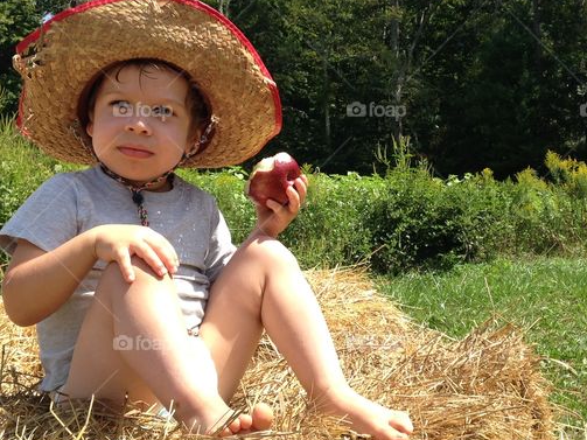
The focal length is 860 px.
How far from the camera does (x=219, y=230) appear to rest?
2687 millimetres

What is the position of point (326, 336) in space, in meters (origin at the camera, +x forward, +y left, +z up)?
(2.18, -0.08, -0.29)

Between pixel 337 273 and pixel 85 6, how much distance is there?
3.72 m

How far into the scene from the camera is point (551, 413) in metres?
2.65

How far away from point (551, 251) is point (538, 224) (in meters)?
0.35

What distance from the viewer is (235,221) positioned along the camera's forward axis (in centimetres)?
836

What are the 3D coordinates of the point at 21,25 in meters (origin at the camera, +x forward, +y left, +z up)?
(28.61, 8.86, 6.39)

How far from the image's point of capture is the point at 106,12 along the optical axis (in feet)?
7.91

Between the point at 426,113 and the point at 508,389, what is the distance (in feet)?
86.6

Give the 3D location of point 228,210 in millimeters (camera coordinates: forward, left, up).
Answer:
(8428, 628, 94)

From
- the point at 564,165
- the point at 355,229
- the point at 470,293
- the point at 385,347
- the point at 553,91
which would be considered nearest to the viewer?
the point at 385,347

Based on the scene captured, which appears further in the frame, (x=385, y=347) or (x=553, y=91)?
(x=553, y=91)

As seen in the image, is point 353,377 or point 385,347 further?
point 385,347

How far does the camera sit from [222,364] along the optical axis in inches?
89.8

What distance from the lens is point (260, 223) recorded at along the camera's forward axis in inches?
96.1

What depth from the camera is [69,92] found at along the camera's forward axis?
256cm

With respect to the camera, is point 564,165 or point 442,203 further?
point 564,165

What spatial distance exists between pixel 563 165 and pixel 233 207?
18.4ft

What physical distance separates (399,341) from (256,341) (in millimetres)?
916

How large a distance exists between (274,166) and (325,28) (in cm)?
2782

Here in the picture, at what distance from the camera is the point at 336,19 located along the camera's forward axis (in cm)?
2956

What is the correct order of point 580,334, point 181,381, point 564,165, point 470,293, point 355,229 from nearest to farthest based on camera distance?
point 181,381, point 580,334, point 470,293, point 355,229, point 564,165

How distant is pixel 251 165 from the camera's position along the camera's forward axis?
70.3 ft
